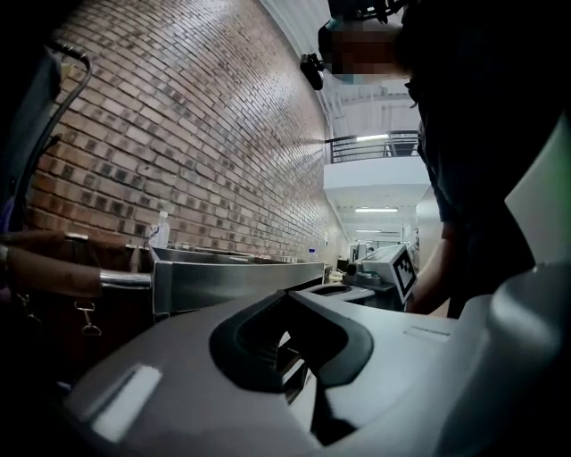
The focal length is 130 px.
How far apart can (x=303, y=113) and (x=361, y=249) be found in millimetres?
4502

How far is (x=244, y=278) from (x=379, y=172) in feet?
9.723

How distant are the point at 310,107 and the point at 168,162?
3.060m

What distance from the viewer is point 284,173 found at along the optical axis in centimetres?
136.7

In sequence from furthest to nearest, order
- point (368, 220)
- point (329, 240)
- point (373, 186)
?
point (368, 220) → point (329, 240) → point (373, 186)

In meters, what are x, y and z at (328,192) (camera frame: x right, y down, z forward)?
(0.965, -0.785, 2.881)

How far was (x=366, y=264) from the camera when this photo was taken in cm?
19.2

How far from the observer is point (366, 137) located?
104.42 inches

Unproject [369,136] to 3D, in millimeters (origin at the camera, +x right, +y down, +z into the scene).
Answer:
(2041, -2217, 2583)

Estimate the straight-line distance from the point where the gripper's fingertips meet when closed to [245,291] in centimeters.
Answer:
20.9

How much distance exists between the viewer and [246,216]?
3.047 feet

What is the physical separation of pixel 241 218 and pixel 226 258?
1.514 feet

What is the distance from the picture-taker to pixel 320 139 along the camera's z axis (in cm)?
272.4

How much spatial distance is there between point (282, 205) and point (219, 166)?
29.43 inches

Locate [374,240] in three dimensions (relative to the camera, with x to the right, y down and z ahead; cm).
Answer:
(338.6, 50.3, 459.5)

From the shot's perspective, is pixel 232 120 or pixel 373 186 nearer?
pixel 232 120

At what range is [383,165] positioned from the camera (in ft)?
7.150

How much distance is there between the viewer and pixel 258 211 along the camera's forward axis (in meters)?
1.035

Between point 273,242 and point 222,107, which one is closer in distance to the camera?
point 222,107

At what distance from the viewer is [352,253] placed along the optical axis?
15.267 feet

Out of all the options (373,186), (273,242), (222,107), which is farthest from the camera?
(373,186)

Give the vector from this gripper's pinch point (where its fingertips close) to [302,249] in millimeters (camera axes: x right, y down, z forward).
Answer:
(220, 253, 1731)

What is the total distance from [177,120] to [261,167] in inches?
27.07

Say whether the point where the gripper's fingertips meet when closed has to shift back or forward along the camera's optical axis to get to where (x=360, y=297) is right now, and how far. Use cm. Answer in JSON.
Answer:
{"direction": "forward", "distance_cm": 3.0}

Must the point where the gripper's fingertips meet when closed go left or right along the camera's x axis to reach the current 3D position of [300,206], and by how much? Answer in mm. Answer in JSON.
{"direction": "right", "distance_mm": 183}

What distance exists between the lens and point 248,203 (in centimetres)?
94.0

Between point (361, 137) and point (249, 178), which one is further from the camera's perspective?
point (361, 137)
